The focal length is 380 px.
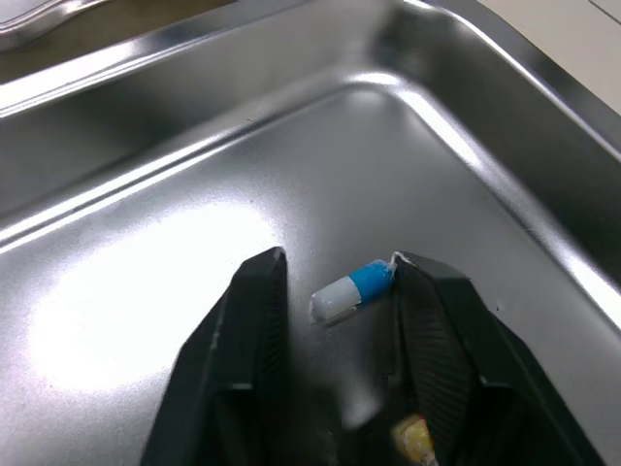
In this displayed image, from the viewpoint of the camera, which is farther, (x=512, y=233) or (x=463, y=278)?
(x=512, y=233)

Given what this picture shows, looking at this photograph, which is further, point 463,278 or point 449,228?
point 449,228

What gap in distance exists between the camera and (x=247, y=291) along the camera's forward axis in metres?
0.074

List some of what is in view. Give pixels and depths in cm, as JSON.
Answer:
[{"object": "blue-white capsule", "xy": [350, 289], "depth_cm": 9.9}]

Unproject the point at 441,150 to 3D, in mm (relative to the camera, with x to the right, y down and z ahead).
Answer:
(44, -28, 124)

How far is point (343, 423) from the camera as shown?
8.9 centimetres

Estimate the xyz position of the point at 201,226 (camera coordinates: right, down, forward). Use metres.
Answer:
(-0.031, -0.002, 0.108)

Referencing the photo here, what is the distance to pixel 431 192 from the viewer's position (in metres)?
0.118

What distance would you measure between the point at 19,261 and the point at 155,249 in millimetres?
34

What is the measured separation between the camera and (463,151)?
0.122 m

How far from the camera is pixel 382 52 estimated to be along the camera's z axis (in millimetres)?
124

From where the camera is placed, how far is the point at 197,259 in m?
0.104

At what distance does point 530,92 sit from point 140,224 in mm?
117

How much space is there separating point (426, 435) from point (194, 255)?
0.073 metres

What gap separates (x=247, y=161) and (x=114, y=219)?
0.137 feet

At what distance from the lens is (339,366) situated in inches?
3.71

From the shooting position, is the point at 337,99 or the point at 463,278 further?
the point at 337,99

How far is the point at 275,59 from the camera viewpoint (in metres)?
0.116
